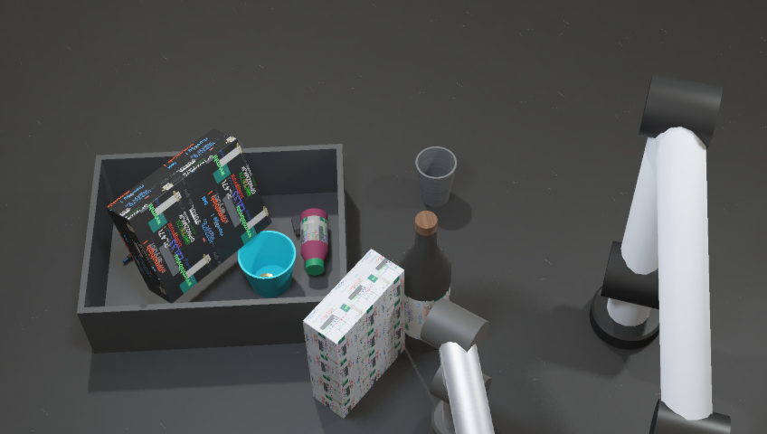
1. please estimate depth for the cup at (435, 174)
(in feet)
6.6
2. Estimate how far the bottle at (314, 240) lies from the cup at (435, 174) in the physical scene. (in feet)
0.8
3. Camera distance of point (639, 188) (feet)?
5.5
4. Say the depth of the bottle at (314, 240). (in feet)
6.3
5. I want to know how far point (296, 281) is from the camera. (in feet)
6.3
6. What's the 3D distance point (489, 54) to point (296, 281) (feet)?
2.0
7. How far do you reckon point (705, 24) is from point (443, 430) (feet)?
3.3
